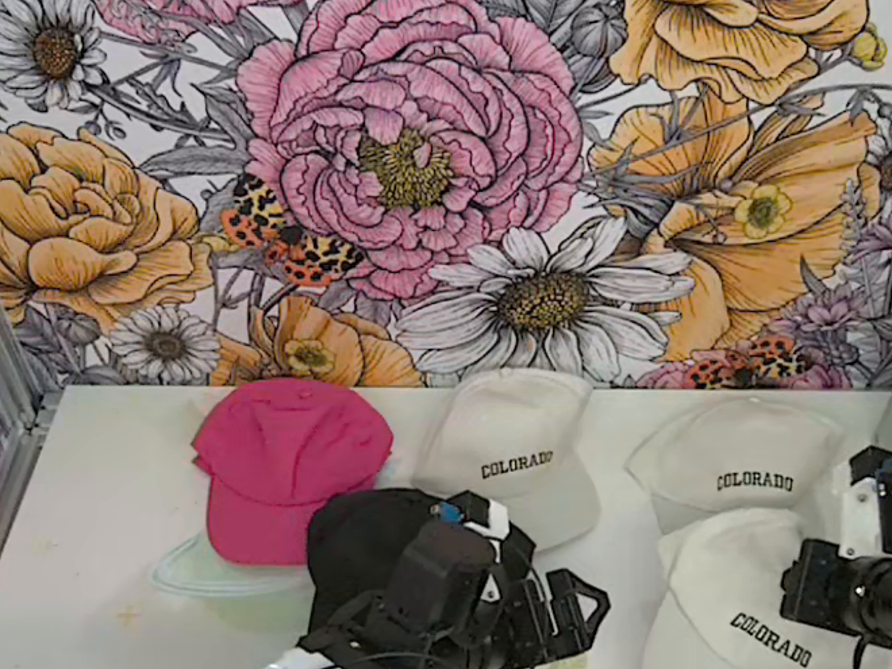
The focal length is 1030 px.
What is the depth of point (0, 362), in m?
1.21
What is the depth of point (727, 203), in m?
1.08
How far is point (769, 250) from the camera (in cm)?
112.1
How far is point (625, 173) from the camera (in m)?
1.05
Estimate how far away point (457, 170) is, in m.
1.04
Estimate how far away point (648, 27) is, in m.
0.94
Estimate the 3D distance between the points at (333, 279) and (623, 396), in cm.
38.4
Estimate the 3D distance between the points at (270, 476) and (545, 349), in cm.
36.7
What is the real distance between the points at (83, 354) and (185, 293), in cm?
17.0
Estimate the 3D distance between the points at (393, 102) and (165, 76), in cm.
21.5
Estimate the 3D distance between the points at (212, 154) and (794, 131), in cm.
57.7
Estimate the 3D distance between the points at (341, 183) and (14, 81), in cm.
31.8
